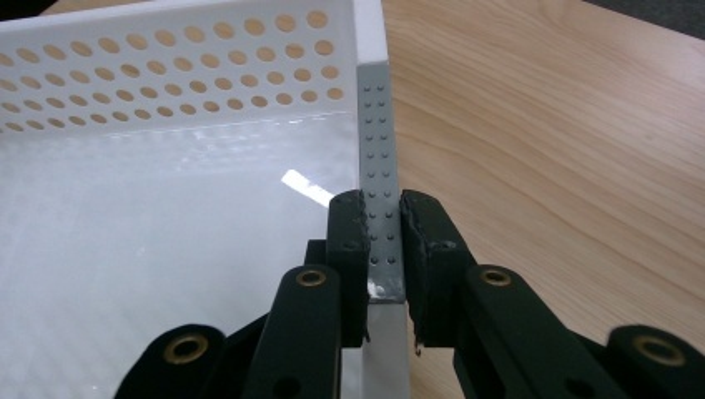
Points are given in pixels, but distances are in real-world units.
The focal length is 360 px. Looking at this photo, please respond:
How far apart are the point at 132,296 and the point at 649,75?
0.967ft

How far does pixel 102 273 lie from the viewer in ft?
0.62

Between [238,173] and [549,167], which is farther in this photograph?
[238,173]

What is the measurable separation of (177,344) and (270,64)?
157 mm

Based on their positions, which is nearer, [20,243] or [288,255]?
[288,255]

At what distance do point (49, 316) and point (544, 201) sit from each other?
253 millimetres

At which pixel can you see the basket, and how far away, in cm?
[167,100], 20.5 cm

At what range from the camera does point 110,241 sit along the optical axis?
196 mm

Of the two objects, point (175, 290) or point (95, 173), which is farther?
point (95, 173)

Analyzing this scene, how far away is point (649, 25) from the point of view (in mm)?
207

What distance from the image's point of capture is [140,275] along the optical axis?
18.5 cm

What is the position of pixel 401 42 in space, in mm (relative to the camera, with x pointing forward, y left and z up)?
(226, -32, 99)

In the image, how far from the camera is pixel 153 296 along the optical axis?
17.9cm

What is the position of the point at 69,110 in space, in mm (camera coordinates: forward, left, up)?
(213, 167, 53)

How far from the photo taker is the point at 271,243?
0.18 metres

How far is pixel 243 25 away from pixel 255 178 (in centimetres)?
7.6

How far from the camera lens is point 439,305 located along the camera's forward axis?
0.07 m

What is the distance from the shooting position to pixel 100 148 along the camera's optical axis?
0.734ft
